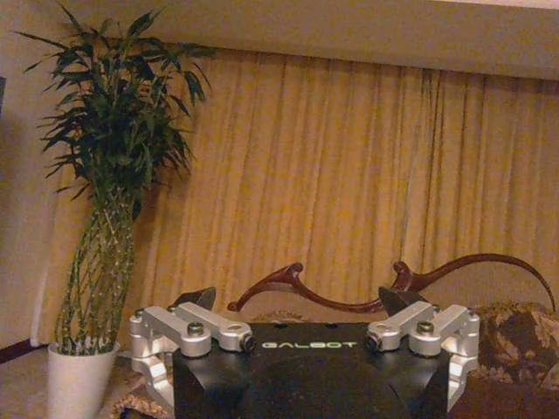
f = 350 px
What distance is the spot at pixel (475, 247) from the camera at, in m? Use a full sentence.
The spot at pixel (475, 247) appears at a camera distance of 2.335m.

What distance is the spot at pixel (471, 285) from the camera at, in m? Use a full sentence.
The spot at pixel (471, 285) appears at a camera distance of 1.762m.

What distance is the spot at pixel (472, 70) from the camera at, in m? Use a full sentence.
The spot at pixel (472, 70) appears at a camera distance of 2.366m.

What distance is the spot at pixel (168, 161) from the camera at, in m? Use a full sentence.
The spot at pixel (168, 161) appears at a camera distance of 2.445m.

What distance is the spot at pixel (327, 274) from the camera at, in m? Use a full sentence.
The spot at pixel (327, 274) appears at a camera distance of 2.391m.

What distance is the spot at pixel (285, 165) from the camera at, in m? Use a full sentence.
The spot at pixel (285, 165) appears at a camera distance of 2.439m.

